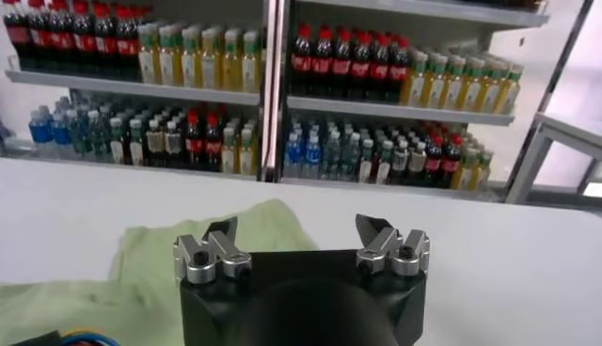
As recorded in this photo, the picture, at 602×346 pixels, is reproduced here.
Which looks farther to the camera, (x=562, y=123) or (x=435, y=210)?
(x=562, y=123)

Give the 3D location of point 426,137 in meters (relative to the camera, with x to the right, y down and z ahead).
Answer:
(0.515, -0.164, 1.310)

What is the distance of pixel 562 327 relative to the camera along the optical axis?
0.241m

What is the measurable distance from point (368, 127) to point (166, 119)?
87.3cm

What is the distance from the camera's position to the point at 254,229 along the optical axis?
1.007 feet

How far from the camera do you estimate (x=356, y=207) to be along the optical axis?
36.9 centimetres

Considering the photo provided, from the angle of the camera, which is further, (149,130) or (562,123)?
(149,130)

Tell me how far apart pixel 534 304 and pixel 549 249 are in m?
0.104

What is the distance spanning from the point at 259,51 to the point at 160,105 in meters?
0.576

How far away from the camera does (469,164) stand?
1270 mm

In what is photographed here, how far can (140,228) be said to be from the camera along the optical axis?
29.3cm

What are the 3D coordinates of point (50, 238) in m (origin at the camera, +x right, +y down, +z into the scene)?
(-0.222, 0.054, 0.270)

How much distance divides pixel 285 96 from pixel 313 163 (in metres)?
0.297

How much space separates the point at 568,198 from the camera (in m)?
2.110

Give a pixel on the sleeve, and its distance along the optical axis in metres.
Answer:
(142, 259), 0.259 metres

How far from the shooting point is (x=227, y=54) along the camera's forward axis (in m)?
1.115

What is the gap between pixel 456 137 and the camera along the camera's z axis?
127.3cm

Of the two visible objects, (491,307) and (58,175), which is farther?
(58,175)
